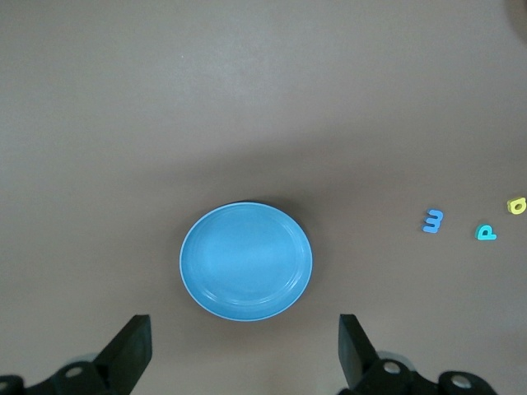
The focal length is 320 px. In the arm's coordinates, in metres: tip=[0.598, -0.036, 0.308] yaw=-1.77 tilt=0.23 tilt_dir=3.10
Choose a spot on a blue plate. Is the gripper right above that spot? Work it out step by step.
Blue plate: pixel (245, 258)
Spot straight below the gripper: (250, 176)
Offset right in the image: about -0.011 m
Offset up in the image: about -0.128 m
Image right, in the arm's axes = (cos(yaw), sin(yaw)) = (cos(-1.77), sin(-1.77)) = (-0.198, -0.980)
Image up, in the arm's axes = (-sin(yaw), cos(yaw)) = (0.980, -0.198)
Move = offset right * image right + offset up * image up = -0.011 * (-0.198, -0.980) + (-0.128) * (0.980, -0.198) = (-0.123, 0.036) m
Goal = tip + move = (0.598, -0.036) + (-0.123, 0.036) = (0.475, 0.000) m
Length of the move = sqrt((-0.123)^2 + 0.036^2) = 0.128 m
Lined up (within 0.02 m)? 0.128 >= 0.02, so no
